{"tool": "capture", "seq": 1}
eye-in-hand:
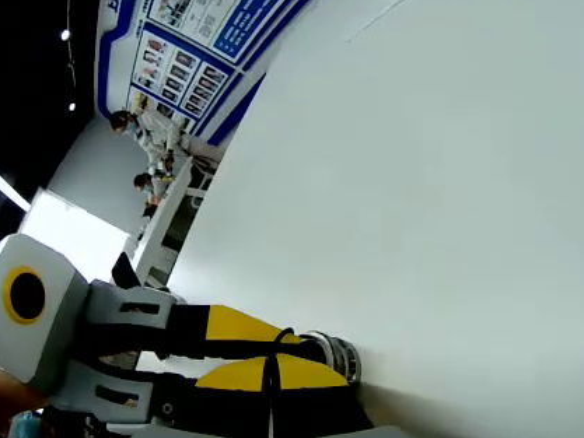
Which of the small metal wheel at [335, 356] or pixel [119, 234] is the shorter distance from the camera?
small metal wheel at [335, 356]

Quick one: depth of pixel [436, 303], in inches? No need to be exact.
4

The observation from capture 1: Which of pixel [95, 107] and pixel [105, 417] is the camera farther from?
pixel [95, 107]

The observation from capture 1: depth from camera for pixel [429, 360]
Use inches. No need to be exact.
4

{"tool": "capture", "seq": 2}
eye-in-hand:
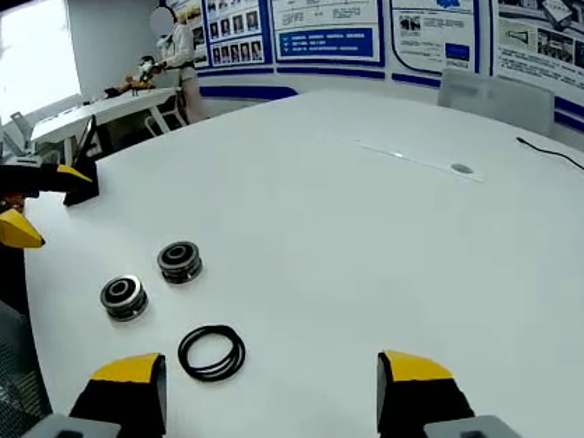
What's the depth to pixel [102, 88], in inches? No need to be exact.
124

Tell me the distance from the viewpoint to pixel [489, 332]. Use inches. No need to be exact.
7

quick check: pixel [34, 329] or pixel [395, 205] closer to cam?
pixel [34, 329]

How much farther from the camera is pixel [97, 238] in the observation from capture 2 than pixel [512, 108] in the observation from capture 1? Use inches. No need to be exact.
8

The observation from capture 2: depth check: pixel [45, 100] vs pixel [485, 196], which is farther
pixel [45, 100]

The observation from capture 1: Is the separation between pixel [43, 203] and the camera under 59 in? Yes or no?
No.

